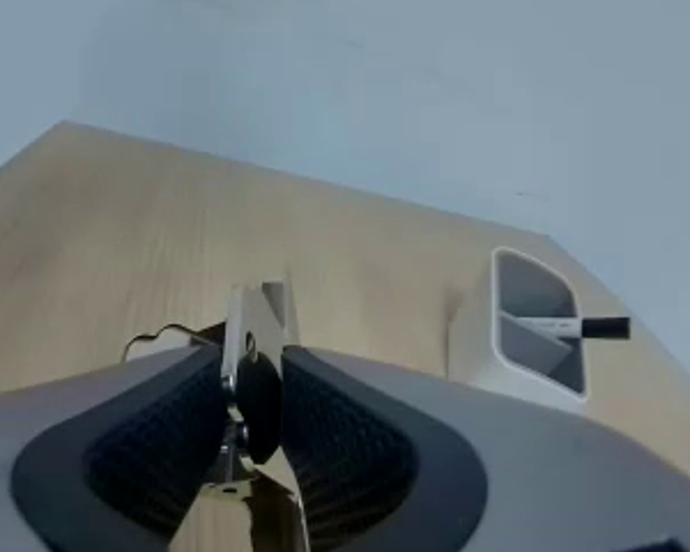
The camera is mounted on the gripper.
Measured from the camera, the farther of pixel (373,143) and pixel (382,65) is pixel (373,143).
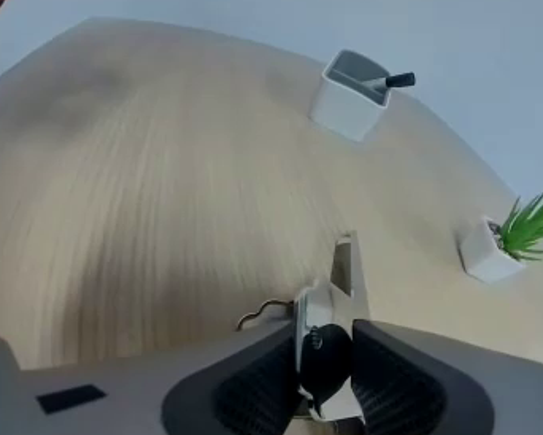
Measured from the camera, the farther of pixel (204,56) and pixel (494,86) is pixel (494,86).
